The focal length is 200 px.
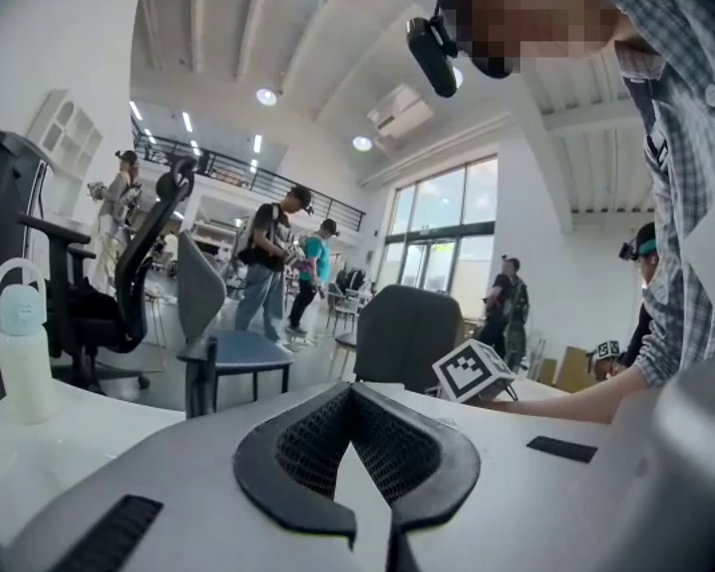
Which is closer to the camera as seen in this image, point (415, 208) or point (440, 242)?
point (440, 242)

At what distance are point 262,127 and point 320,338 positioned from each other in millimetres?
5710

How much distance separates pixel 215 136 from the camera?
12.741 feet

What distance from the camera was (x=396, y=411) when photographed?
7.6cm

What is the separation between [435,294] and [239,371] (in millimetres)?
731

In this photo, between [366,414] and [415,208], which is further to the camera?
[415,208]

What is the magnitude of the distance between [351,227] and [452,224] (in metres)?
3.106

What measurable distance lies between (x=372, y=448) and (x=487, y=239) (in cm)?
443.2

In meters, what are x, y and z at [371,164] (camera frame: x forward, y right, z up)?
(6.083, 0.498, 4.023)

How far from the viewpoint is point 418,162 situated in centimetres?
492.5

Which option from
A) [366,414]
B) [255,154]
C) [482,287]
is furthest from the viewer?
[255,154]

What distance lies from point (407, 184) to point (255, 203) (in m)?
4.410

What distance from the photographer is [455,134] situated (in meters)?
3.654

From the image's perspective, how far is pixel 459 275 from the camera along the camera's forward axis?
3.957 m

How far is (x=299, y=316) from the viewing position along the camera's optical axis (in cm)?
269.6

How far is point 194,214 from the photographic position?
398.3 cm

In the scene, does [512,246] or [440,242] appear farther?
[440,242]

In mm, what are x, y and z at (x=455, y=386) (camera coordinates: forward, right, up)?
(223, 121, -123)

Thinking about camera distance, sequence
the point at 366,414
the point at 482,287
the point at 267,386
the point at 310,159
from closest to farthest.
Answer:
the point at 366,414, the point at 267,386, the point at 482,287, the point at 310,159

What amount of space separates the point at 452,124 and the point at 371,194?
327.8 cm

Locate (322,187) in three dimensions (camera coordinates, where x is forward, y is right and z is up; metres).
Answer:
(5.615, -1.038, 2.968)

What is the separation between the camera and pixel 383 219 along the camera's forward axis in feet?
18.891

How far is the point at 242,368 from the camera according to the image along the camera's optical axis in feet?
1.950
